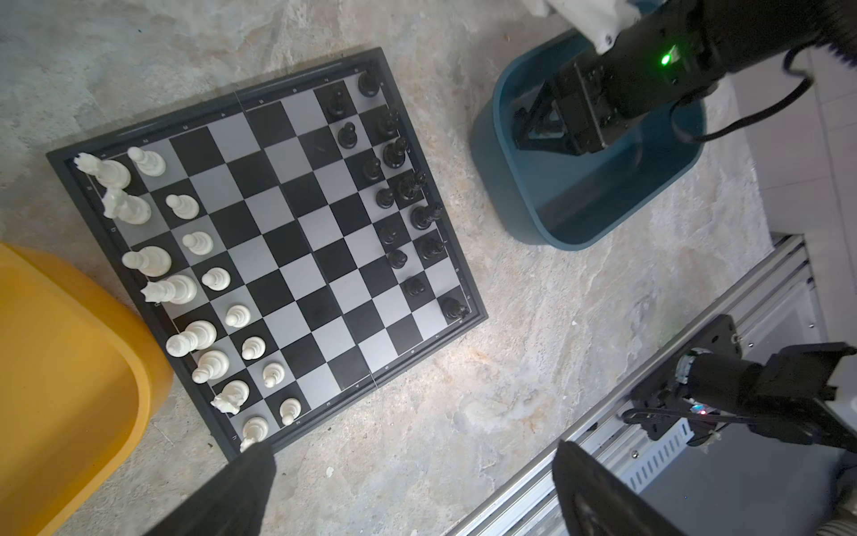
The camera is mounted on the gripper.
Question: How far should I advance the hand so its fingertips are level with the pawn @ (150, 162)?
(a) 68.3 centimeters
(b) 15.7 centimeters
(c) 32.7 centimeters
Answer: (b) 15.7 centimeters

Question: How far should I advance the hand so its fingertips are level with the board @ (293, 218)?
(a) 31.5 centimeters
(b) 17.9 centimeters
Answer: (b) 17.9 centimeters

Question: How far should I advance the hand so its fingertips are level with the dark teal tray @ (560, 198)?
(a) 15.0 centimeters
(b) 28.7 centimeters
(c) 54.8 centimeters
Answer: (b) 28.7 centimeters

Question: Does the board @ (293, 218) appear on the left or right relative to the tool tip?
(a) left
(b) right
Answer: (a) left

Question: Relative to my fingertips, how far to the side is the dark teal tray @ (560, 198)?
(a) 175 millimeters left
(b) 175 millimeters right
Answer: (b) 175 millimeters right

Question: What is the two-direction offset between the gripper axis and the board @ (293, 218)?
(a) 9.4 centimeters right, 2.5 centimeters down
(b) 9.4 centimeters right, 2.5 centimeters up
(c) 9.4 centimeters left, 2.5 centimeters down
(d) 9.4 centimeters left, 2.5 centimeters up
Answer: (d) 9.4 centimeters left, 2.5 centimeters up

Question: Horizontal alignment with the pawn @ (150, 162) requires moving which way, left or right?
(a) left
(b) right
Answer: (a) left

